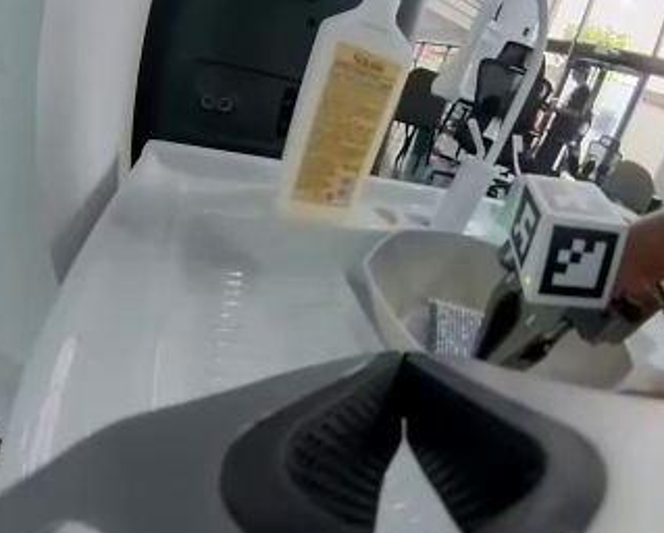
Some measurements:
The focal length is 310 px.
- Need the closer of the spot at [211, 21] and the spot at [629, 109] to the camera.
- The spot at [211, 21].
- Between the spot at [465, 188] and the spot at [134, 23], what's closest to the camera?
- The spot at [134, 23].
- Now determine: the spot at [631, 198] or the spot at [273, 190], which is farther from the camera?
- The spot at [631, 198].
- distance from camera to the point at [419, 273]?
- 42.8 cm.
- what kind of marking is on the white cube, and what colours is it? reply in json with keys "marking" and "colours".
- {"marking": "square blocky fiducial-style pattern", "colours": ["black", "white"]}
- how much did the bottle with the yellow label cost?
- i can't tell what the bottle cost from a photo.
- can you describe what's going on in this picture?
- a dark gripper is in the foreground over a glossy white surface, with a bottle with a yellow label standing toward the back. to the right, another tool with a white marker cube on it is reaching into a pale basin-like container that has a greyish textured item in it. behind all that there's a room with dark chairs and big windows.
